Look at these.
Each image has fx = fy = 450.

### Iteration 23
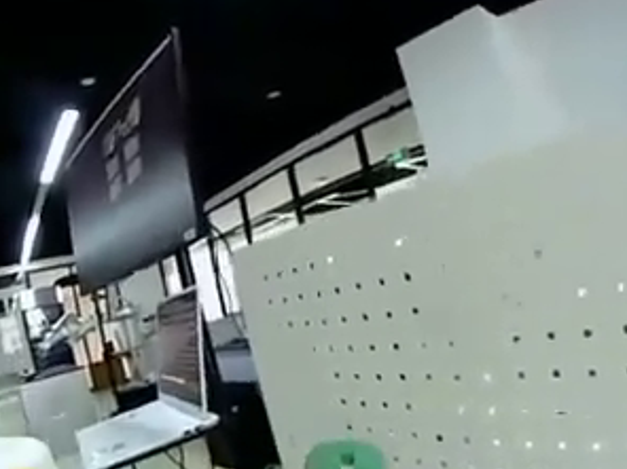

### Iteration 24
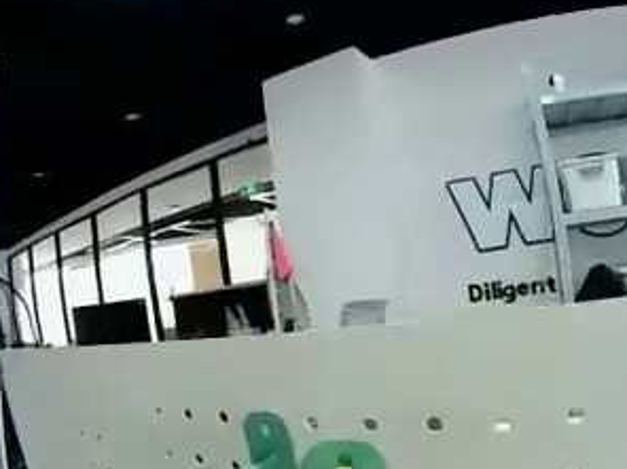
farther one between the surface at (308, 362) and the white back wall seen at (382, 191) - The white back wall seen at (382, 191).
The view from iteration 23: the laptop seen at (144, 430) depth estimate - 77 cm.
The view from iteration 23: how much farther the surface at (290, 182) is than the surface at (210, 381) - 389 cm.
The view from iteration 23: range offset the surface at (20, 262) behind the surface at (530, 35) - 239 cm.
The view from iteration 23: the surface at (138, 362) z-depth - 414 cm.
